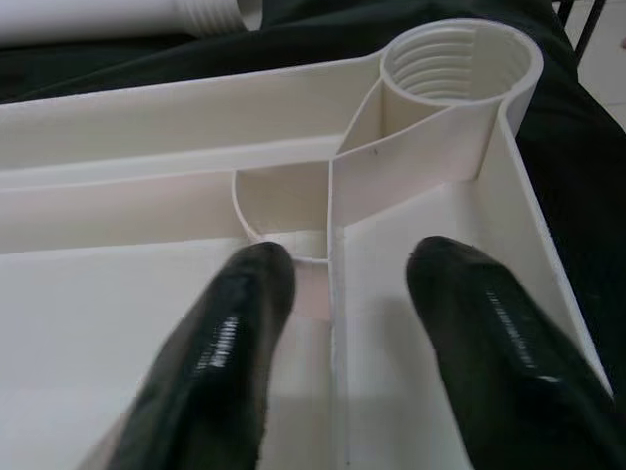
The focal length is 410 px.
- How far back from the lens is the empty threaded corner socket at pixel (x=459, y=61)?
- The empty threaded corner socket at pixel (x=459, y=61) lies at roughly 16.6 centimetres from the camera.
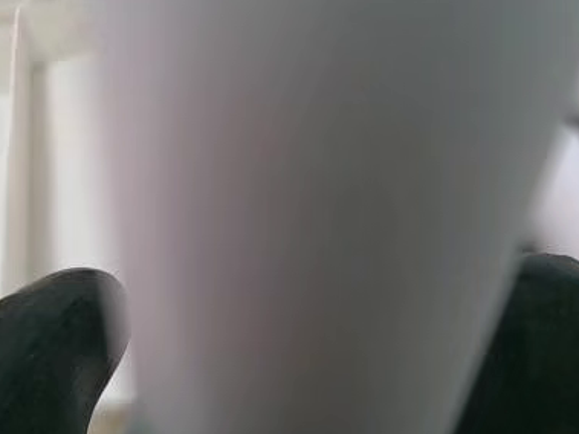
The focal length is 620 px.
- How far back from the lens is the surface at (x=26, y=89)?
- The surface at (x=26, y=89) lies at roughly 27.2 centimetres from the camera.
